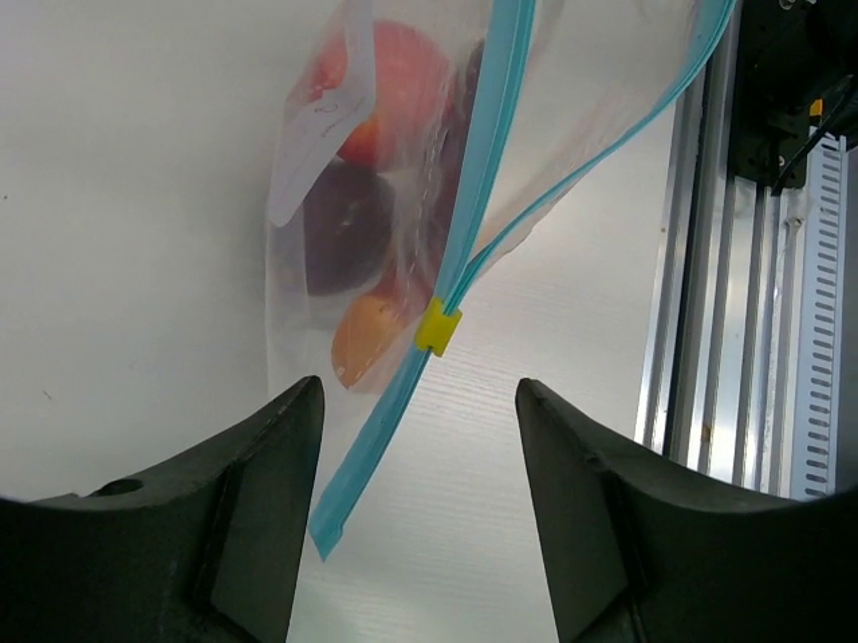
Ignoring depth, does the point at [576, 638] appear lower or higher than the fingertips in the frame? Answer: lower
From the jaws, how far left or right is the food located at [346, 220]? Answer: left 5.6 cm
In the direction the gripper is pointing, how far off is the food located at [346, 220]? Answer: 20.0 cm
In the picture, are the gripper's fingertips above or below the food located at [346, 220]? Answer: below
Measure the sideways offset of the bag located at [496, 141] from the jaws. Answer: right 1.9 cm
